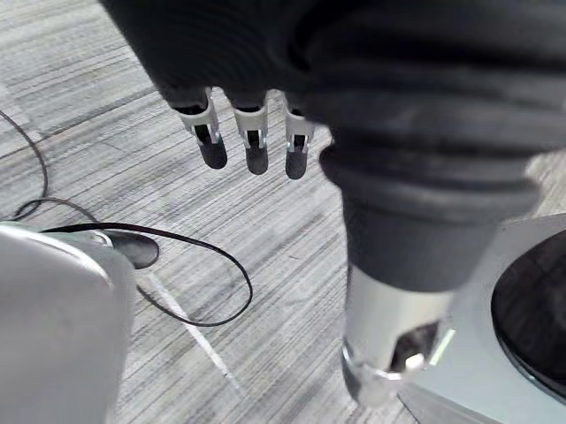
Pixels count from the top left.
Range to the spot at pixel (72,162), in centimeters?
48.5
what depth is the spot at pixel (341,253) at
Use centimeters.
65.8
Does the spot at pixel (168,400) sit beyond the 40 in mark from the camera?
No
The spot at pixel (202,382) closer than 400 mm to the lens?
No
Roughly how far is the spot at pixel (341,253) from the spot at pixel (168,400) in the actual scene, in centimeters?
45.5
